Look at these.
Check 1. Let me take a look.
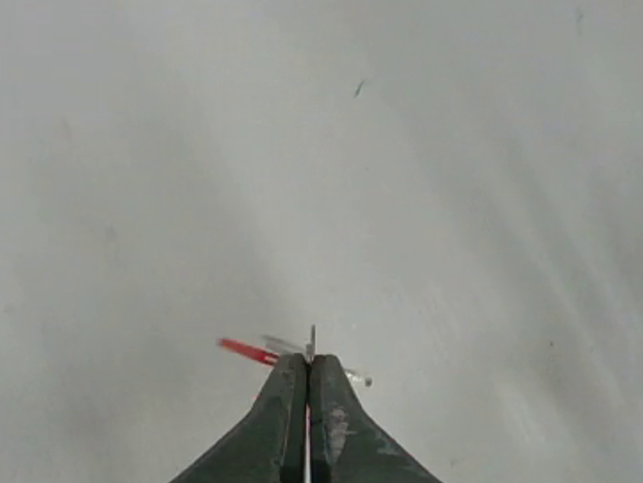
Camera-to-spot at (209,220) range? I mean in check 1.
Its depth is about 257mm.

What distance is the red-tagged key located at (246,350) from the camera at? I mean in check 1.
Roughly 247mm.

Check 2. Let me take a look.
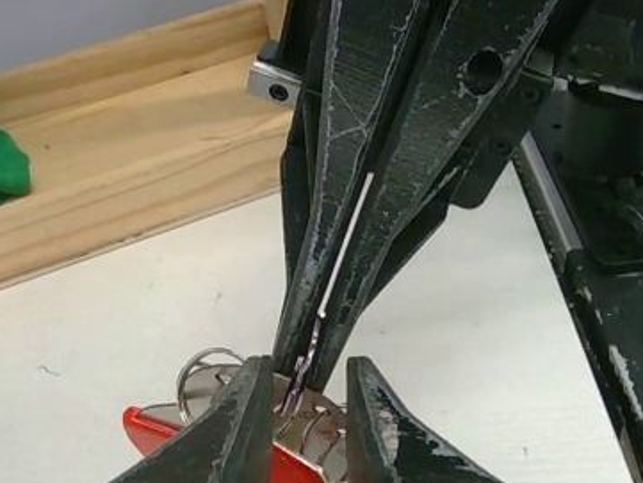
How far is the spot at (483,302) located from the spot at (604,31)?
Approximately 161mm.

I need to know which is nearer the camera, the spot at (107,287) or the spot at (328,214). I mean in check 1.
I'd say the spot at (107,287).

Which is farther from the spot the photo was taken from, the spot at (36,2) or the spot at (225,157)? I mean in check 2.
The spot at (36,2) is deeper.

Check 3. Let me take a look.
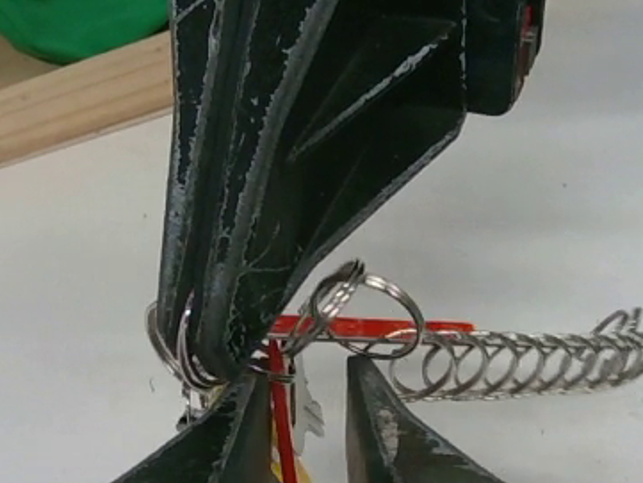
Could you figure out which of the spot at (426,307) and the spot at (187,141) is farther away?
The spot at (426,307).

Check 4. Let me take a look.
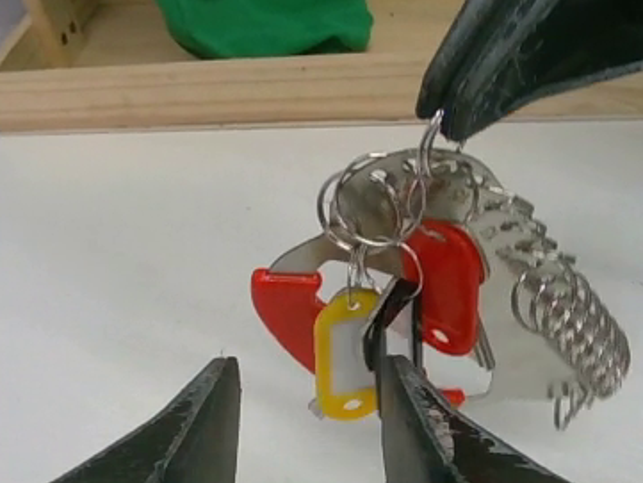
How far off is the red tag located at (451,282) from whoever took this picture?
About 174mm.

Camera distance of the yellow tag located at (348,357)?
178mm from the camera.

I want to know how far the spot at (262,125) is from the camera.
550mm, roughly.

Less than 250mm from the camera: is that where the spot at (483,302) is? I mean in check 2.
no

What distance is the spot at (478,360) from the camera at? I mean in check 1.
The spot at (478,360) sits about 276mm away.

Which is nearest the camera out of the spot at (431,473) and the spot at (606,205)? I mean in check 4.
The nearer one is the spot at (431,473).

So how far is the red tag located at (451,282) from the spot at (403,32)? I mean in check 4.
It's about 494mm.

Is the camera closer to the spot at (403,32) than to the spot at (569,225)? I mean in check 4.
no

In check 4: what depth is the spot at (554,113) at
The depth is 511mm.

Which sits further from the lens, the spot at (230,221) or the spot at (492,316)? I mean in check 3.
The spot at (492,316), I'd say.

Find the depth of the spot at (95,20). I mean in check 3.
Maybe 560mm.

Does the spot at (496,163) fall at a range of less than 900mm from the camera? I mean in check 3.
yes

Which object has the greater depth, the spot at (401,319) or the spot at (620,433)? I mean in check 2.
The spot at (401,319) lies farther out.

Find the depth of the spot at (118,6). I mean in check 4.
Approximately 726mm.

